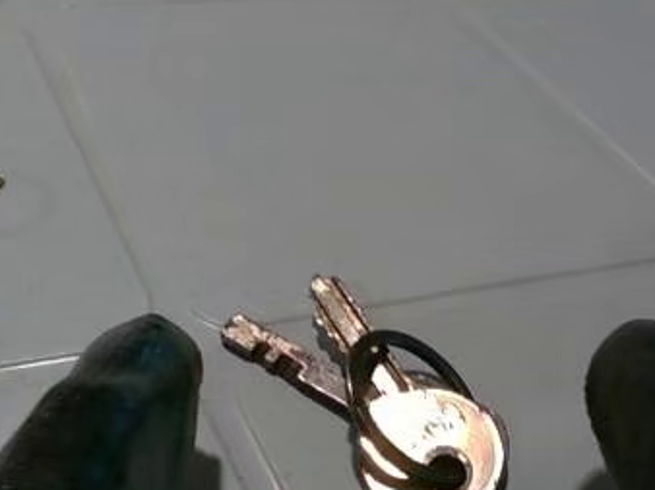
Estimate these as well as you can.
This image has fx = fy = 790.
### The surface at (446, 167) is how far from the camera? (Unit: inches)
Approx. 6.7 inches

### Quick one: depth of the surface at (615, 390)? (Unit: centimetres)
Approx. 9.3 centimetres

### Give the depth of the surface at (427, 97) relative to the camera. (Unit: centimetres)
Approx. 19.1 centimetres

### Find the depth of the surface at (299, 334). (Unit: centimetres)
Approx. 13.1 centimetres

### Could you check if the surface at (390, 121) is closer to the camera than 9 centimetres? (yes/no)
No

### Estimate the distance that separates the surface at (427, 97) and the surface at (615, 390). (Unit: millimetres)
Approx. 112 millimetres

